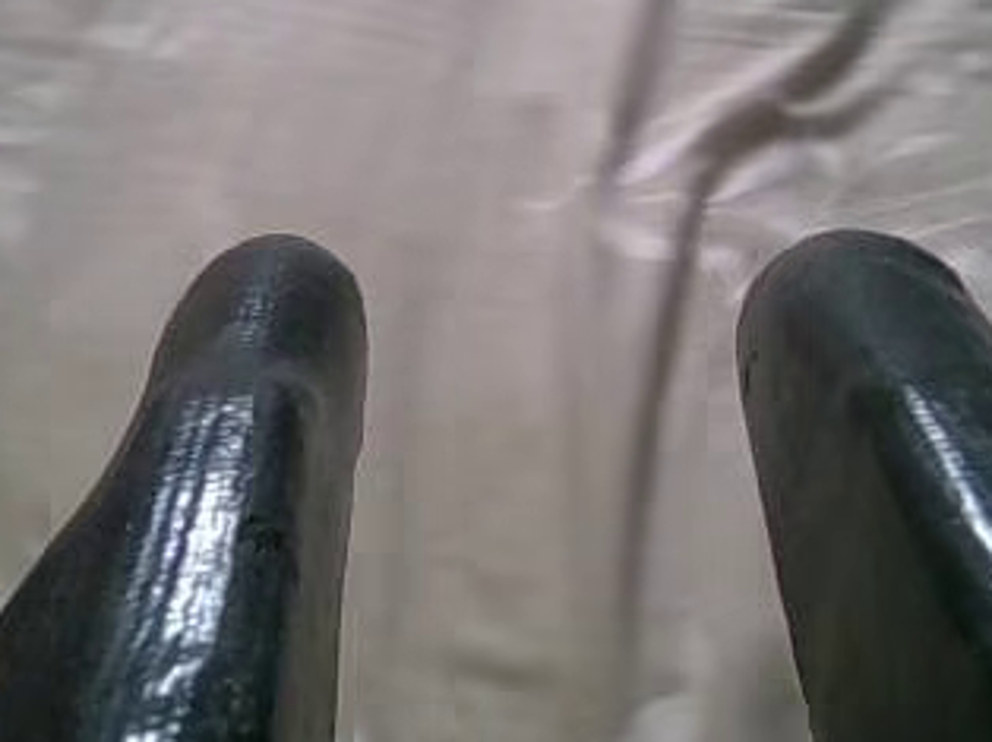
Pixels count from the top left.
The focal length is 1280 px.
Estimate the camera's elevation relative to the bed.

It's 14.5 inches up.

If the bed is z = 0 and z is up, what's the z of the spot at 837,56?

Its height is 0.0 inches.

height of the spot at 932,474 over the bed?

It's 12.0 inches up.

